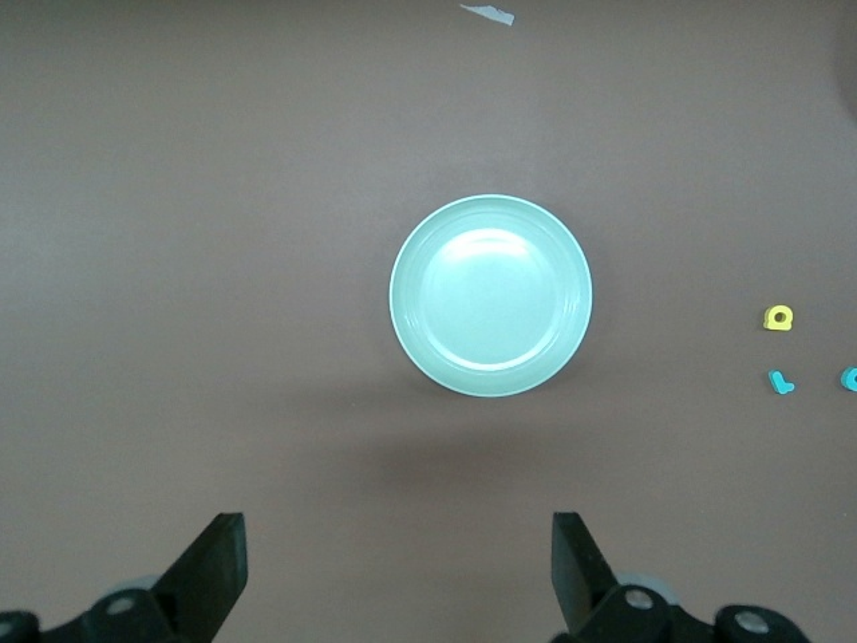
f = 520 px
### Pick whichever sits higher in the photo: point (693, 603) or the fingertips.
the fingertips

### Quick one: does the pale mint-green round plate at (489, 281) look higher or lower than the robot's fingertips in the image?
higher

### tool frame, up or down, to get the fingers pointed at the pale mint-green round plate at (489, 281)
up

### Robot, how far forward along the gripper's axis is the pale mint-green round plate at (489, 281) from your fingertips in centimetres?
around 36.9 centimetres

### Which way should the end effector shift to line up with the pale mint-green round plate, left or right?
right

